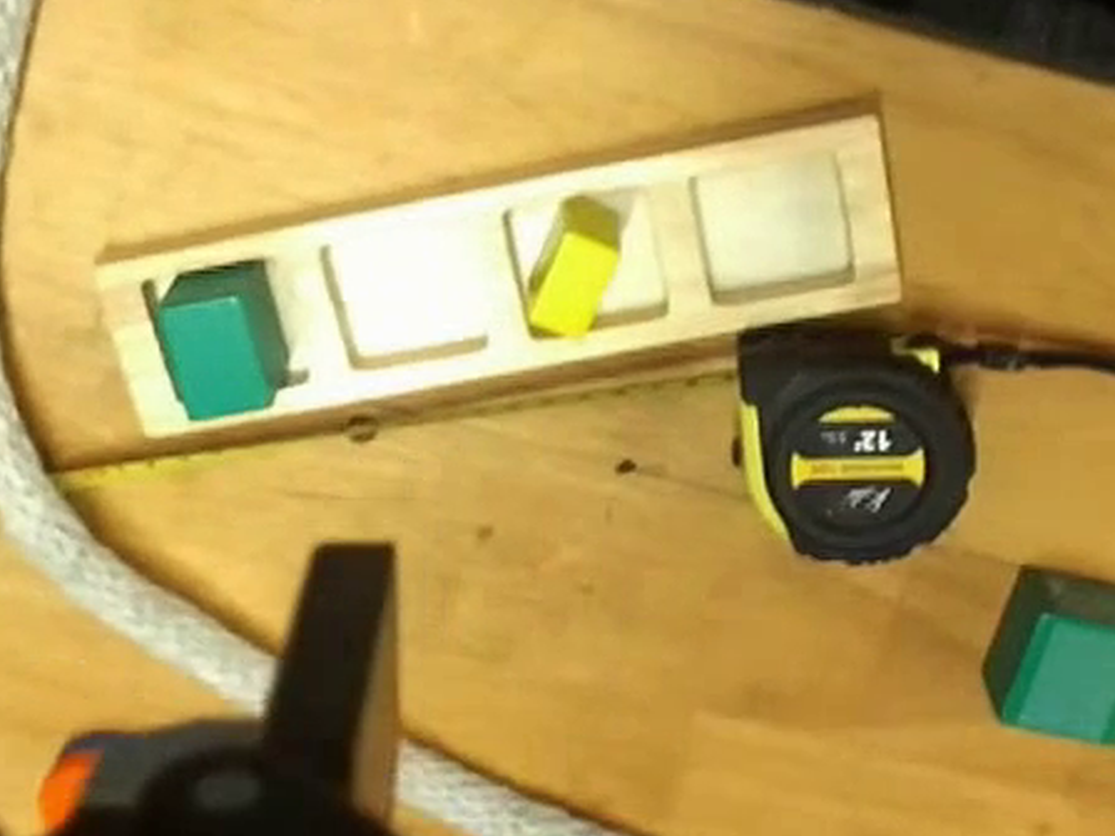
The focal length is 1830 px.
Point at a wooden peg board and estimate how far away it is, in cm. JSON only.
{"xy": [757, 215], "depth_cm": 49.0}
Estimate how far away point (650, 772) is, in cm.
57.8
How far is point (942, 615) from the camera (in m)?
0.550
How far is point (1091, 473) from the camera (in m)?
0.527
